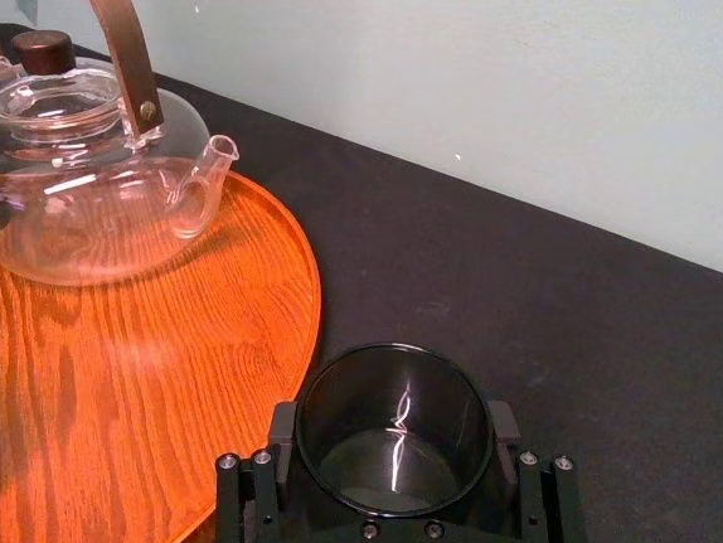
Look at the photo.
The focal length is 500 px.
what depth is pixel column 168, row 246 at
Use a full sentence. Along the camera's viewing axis, pixel column 168, row 246 is 0.284 m out.
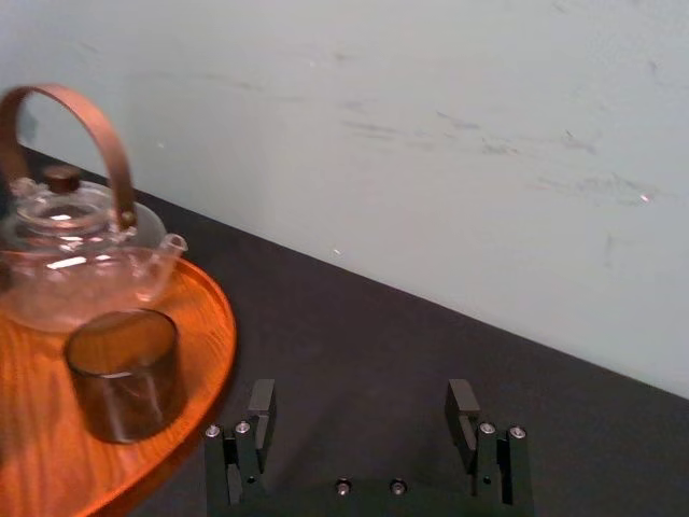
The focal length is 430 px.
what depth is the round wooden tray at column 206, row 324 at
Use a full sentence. Along the camera's viewing axis, the round wooden tray at column 206, row 324 is 0.378 m out.
